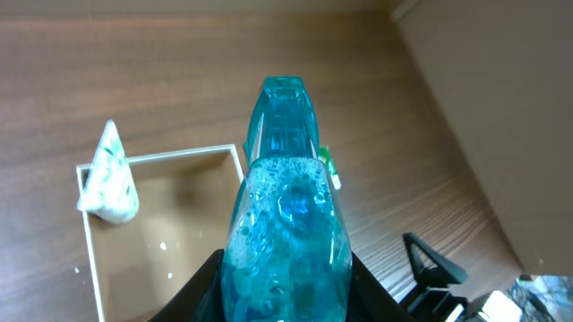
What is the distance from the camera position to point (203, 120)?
0.502 m

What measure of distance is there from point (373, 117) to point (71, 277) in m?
0.618

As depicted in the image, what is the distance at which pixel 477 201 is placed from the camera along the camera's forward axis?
72.7 cm

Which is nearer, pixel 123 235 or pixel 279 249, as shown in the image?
pixel 279 249

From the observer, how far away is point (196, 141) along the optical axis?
486 millimetres

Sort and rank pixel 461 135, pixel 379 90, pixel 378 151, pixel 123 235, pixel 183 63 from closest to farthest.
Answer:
pixel 123 235 → pixel 183 63 → pixel 378 151 → pixel 379 90 → pixel 461 135

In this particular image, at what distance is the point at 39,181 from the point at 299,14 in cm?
59.6

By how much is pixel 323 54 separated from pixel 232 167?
40.0 centimetres

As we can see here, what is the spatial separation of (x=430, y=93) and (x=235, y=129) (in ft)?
1.860

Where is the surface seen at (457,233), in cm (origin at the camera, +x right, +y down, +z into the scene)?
(39.3, 16.6, 66.3)

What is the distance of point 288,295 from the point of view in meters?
0.073

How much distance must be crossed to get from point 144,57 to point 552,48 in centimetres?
78.6

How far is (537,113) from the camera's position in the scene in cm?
62.5

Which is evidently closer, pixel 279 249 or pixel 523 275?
pixel 279 249

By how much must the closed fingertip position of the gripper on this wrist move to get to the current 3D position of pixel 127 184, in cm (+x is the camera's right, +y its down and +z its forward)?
(-16.8, -0.9, 21.1)

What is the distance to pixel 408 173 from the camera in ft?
2.167

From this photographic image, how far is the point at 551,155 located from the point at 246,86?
667mm

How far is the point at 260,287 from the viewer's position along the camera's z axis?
74mm

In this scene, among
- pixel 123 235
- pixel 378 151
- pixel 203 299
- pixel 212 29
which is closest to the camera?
pixel 203 299

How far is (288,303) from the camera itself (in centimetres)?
7.3

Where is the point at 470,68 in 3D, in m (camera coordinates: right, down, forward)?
(0.451, -0.230, 0.708)

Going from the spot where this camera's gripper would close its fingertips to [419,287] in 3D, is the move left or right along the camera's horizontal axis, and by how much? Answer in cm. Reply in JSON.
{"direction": "right", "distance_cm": 16.8}

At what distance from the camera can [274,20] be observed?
2.110 feet

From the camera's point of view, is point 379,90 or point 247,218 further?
point 379,90

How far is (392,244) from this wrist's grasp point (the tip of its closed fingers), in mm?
545

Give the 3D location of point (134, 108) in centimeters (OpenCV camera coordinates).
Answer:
(-24.3, -8.5, 46.2)

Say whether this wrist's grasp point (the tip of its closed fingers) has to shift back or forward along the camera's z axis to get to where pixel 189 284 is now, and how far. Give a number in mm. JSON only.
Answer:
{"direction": "back", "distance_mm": 26}
